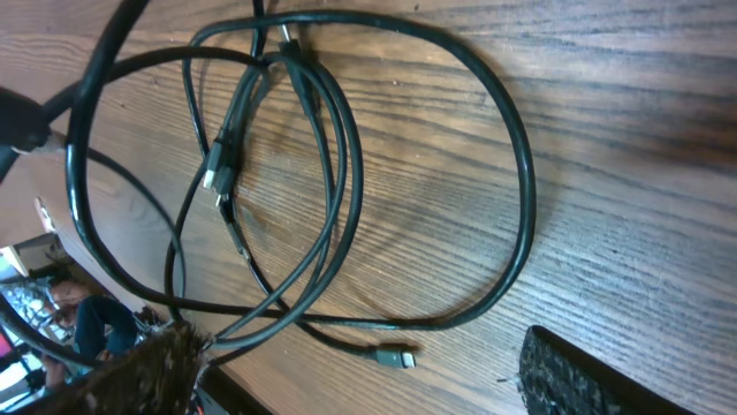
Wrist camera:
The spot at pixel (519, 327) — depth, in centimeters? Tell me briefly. Around 16.0cm.
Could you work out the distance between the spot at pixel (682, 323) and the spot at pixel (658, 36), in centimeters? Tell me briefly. Looks like 9.0cm.
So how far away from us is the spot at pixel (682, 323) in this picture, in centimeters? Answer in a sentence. I'd estimate 12.1cm.
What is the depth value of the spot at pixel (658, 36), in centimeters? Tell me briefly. Depth: 9.8cm.
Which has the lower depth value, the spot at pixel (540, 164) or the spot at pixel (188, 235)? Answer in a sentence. The spot at pixel (540, 164) sits closer.
